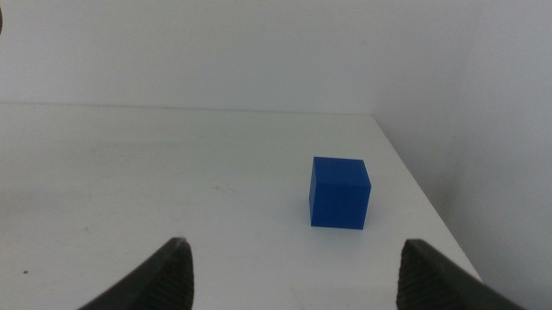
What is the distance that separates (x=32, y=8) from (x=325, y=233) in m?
0.495

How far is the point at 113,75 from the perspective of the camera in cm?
60.7

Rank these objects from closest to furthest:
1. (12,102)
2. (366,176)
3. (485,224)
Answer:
(366,176) → (485,224) → (12,102)

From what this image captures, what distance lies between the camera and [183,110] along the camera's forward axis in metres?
0.632

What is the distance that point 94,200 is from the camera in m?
0.410

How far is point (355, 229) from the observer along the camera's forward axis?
39.3 cm

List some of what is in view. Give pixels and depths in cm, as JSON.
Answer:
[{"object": "blue cube", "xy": [338, 192], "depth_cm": 37.0}]

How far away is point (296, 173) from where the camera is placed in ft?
1.582

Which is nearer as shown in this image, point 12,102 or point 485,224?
point 485,224

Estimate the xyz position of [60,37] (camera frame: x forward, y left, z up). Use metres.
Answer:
(0.579, 0.301, 0.165)

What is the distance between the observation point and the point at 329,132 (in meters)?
0.596

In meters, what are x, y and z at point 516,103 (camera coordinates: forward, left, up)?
(0.517, -0.297, 0.064)

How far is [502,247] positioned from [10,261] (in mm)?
542

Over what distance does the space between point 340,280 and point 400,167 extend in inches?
8.83

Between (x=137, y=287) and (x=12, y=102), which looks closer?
(x=137, y=287)

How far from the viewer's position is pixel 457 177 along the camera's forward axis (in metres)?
0.657

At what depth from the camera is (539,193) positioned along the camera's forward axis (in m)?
0.472

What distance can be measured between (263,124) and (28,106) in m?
0.345
